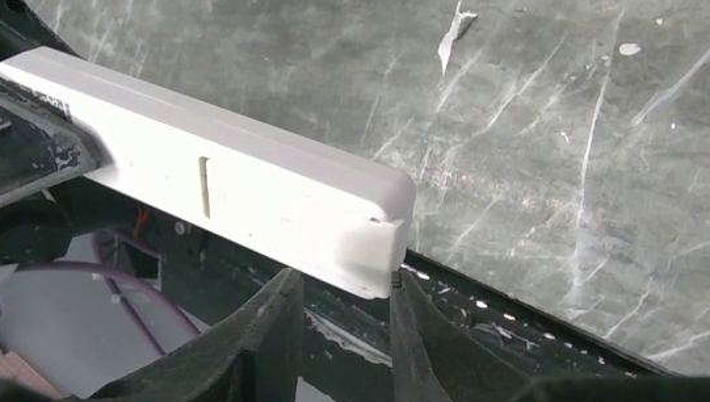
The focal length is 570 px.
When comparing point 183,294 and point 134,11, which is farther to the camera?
point 183,294

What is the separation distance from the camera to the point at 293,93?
35.9 centimetres

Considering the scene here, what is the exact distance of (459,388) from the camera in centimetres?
7.1

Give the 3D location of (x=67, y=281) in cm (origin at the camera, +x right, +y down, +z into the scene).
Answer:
(-28.9, 8.1, 57.4)

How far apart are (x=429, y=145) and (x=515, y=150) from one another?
1.90 inches

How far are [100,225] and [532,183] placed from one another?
1.047 ft

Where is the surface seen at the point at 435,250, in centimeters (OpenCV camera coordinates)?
(4.6, 2.8, 32.3)

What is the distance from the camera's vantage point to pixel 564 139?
0.268 meters

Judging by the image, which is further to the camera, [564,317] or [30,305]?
[30,305]

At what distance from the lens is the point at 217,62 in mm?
393

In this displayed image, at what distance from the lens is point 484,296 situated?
31.1 centimetres

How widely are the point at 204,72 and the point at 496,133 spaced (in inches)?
8.60

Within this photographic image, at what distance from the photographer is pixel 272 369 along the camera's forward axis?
3.92 inches

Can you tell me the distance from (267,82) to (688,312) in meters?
0.270

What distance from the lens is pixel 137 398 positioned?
6.4 cm

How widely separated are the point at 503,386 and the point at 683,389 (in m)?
0.040

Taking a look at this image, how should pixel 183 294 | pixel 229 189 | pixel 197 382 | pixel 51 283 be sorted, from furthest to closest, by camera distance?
pixel 51 283
pixel 183 294
pixel 229 189
pixel 197 382

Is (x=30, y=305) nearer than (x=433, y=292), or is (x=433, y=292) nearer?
(x=433, y=292)

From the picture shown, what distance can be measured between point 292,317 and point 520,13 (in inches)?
8.10

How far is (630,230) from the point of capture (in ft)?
0.852

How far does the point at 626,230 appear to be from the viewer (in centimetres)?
26.1

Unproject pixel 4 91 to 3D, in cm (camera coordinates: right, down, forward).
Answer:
(-11.5, -3.6, 18.8)

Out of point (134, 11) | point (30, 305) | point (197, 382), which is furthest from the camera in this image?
point (30, 305)
